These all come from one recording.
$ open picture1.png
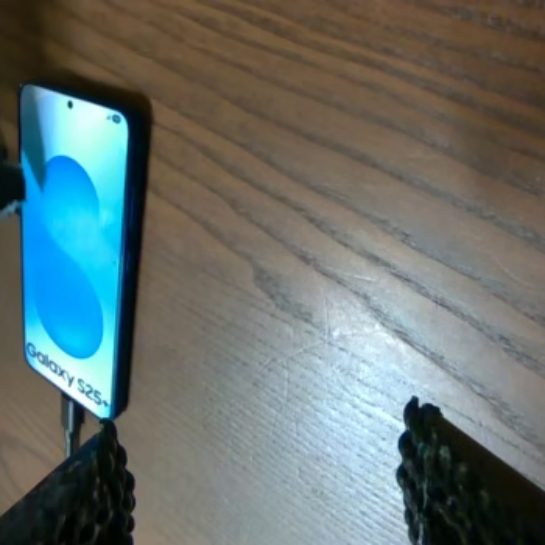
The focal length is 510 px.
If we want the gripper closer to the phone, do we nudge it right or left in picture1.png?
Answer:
left
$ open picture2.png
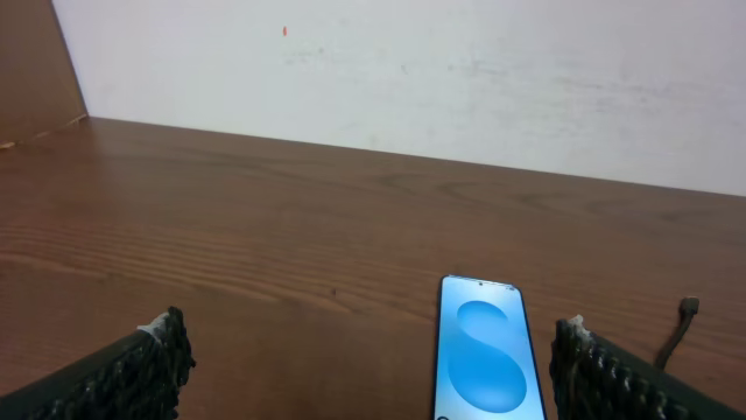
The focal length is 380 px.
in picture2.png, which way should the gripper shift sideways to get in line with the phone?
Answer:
right
